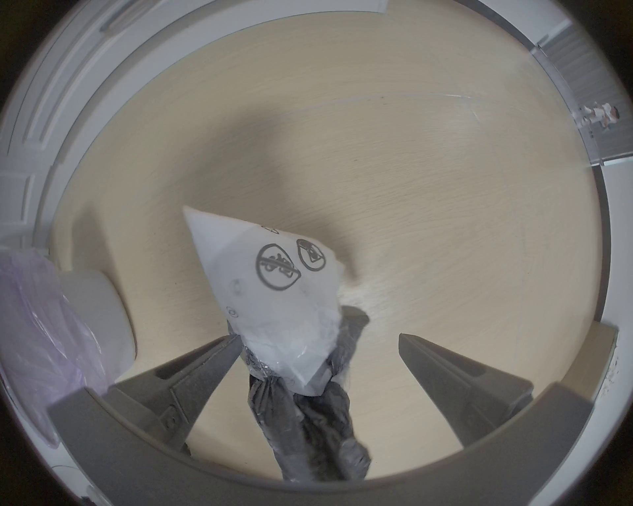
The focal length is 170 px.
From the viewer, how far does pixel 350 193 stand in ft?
0.48

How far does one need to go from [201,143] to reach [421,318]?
0.30 meters

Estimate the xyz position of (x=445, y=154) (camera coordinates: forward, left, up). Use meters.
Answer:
(0.146, -0.144, 0.111)

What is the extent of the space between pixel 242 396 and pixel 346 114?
33.8cm

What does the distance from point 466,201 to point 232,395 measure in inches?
14.18

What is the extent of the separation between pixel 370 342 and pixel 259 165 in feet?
0.67

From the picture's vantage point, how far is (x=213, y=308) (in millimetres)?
154

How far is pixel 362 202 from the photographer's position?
148 millimetres

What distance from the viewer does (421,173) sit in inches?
5.80

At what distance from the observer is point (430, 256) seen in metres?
0.15

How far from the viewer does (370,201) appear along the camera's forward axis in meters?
0.15

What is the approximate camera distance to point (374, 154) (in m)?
0.15

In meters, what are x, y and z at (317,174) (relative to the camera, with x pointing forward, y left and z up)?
(0.147, -0.001, 0.072)

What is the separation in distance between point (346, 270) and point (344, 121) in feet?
0.48

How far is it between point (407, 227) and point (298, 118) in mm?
153

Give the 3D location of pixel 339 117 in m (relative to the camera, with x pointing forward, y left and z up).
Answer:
(0.144, -0.023, 0.137)

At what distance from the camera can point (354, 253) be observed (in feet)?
0.49

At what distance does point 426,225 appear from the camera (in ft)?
0.49
